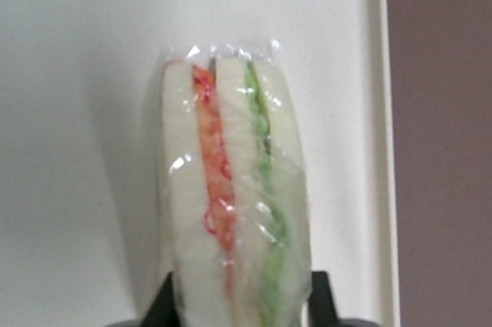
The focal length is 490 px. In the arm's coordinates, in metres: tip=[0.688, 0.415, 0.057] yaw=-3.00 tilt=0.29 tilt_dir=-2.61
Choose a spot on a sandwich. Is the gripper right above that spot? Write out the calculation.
Sandwich: at (233, 234)
Going straight down, the gripper lands at: (251, 292)
Offset right in the picture: about -0.008 m
Offset up in the picture: about 0.023 m
Picture right, in the arm's axes = (cos(yaw), sin(yaw)) = (cos(-3.00), sin(-3.00)) = (-0.990, -0.141)
Picture up, in the arm's axes = (-sin(yaw), cos(yaw)) = (0.141, -0.990)
Move = offset right * picture right + offset up * picture up = -0.008 * (-0.990, -0.141) + 0.023 * (0.141, -0.990) = (0.011, -0.022) m
Goal = tip + move = (0.688, 0.415) + (0.011, -0.022) = (0.699, 0.393) m
Distance to move = sqrt(0.011^2 + (-0.022)^2) = 0.025 m
Lined up (within 0.02 m)? 0.025 >= 0.02, so no
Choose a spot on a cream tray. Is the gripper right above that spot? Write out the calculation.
Cream tray: at (25, 13)
Going straight down, the gripper lands at: (251, 292)
Offset right in the picture: about -0.078 m
Offset up in the picture: about 0.100 m
Picture right, in the arm's axes = (cos(yaw), sin(yaw)) = (cos(-3.00), sin(-3.00)) = (-0.990, -0.141)
Picture up, in the arm's axes = (-sin(yaw), cos(yaw)) = (0.141, -0.990)
Move = offset right * picture right + offset up * picture up = -0.078 * (-0.990, -0.141) + 0.100 * (0.141, -0.990) = (0.091, -0.088) m
Goal = tip + move = (0.688, 0.415) + (0.091, -0.088) = (0.779, 0.327) m
Distance to move = sqrt(0.091^2 + (-0.088)^2) = 0.127 m
Lined up (within 0.02 m)? 0.127 >= 0.02, so no
